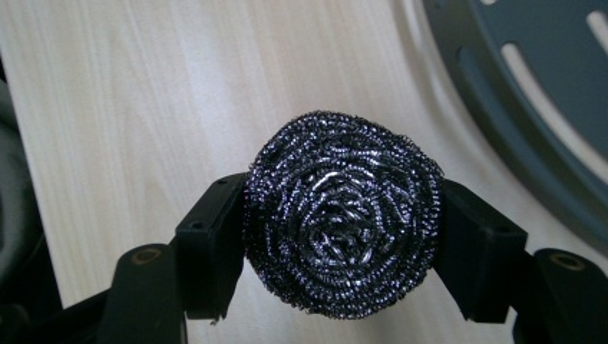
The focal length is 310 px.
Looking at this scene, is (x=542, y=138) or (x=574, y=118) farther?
(x=574, y=118)

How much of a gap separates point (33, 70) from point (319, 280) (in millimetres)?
211

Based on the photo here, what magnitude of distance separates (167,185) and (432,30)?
0.522 feet

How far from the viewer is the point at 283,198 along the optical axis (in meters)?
0.070

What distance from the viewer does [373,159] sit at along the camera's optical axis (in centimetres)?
6.6

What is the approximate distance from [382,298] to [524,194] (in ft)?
0.392

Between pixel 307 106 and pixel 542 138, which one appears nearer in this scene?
pixel 542 138

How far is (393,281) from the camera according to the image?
2.71 inches

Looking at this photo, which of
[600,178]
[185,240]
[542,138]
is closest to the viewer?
[185,240]

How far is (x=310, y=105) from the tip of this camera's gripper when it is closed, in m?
0.064

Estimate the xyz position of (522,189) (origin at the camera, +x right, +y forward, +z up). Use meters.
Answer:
(0.105, 0.148, -0.009)

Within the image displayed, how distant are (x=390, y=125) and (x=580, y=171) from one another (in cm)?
7.5

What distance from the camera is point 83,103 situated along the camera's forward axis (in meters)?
0.175

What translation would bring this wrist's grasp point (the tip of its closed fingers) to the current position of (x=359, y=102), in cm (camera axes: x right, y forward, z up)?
(1.9, 4.6, 4.2)

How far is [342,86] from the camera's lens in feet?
0.523

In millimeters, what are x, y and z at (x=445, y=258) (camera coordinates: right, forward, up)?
(34, 74, -21)

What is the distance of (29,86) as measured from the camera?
179 mm

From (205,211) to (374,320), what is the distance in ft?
0.401

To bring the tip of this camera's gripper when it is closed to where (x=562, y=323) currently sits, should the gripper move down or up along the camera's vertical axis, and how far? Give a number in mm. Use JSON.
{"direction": "down", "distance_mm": 17}

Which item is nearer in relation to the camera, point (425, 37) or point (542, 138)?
point (542, 138)

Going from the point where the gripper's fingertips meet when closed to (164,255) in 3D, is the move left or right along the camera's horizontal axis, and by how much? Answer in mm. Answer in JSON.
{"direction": "left", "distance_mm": 37}

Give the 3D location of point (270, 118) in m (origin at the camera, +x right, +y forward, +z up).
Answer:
(-0.017, 0.163, 0.028)

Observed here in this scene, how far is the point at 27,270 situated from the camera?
268 millimetres

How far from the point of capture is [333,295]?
0.070m

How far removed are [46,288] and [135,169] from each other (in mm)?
196

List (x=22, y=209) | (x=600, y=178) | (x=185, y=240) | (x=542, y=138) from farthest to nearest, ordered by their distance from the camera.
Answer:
(x=22, y=209) → (x=600, y=178) → (x=542, y=138) → (x=185, y=240)

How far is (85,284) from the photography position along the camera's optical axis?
173 millimetres
